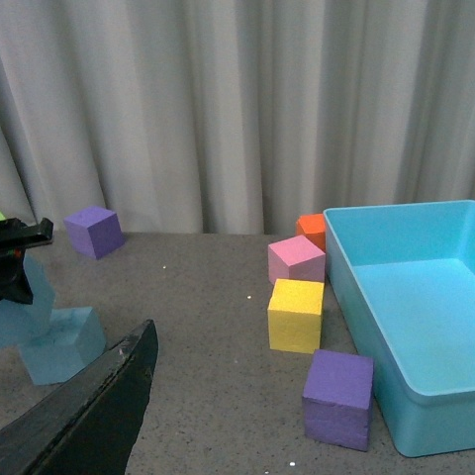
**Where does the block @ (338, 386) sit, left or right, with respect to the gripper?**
right

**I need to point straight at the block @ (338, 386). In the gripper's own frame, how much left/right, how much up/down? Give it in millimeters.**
45 right, 216 down

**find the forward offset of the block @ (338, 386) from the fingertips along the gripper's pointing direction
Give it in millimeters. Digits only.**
162

